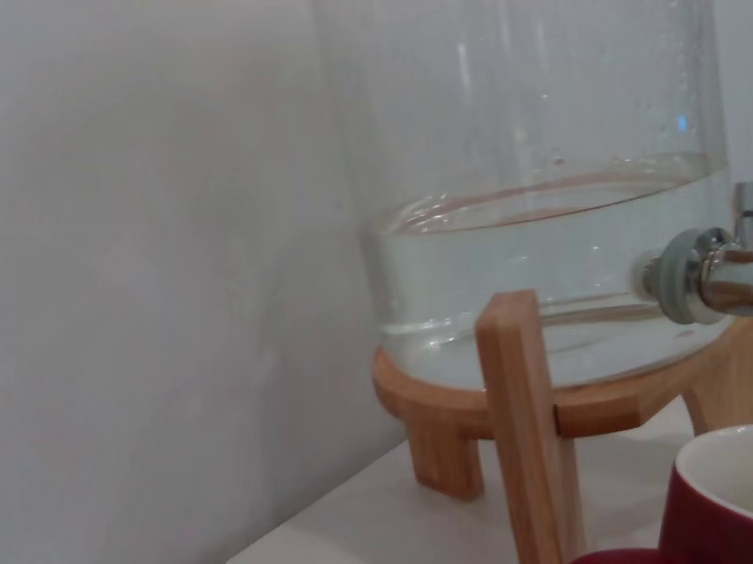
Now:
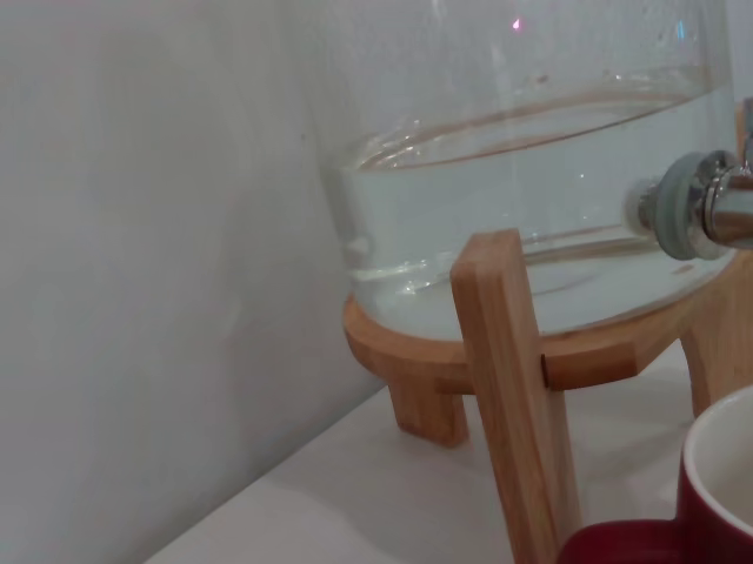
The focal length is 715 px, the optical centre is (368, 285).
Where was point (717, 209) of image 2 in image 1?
[712, 279]
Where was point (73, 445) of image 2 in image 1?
[113, 480]
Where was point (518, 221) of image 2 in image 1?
[534, 284]
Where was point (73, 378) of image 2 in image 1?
[118, 417]
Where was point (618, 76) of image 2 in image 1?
[627, 160]
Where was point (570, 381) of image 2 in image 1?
[579, 430]
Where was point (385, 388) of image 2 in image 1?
[404, 442]
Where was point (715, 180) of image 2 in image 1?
[711, 253]
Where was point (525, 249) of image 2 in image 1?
[540, 311]
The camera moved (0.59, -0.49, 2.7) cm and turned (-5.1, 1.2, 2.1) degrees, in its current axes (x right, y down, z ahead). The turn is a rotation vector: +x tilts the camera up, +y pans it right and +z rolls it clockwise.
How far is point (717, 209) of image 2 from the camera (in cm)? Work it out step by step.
In image 1: (712, 279)
Lens distortion: small
Corrected for the turn = (712, 279) rotated by (5.1, -1.2, -2.1) degrees = (694, 203)
Parallax in x = 694 − 717 = -23 px
Pixels from centre = 694 − 368 = 326 px
Depth = (focal length × move right − pixels from centre × move ahead) ÷ parallax = (715 × 0.59 − 326 × 2.7) ÷ (-23) = (421.85 − 880.2) ÷ (-23) = -458.35 ÷ (-23) = 19.9 cm
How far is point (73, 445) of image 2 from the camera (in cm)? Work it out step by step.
In image 1: (113, 480)
Lens distortion: small
Corrected for the turn = (113, 480) rotated by (5.1, -1.2, -2.1) degrees = (108, 424)
Parallax in x = 108 − 73 = 35 px
Pixels from centre = 108 − 368 = -260 px
Depth = (focal length × move right − pixels from centre × move ahead) ÷ parallax = (715 × 0.59 − (-260) × 2.7) ÷ 35 = (421.85 − (-702)) ÷ 35 = 1123.85 ÷ 35 = 32.1 cm
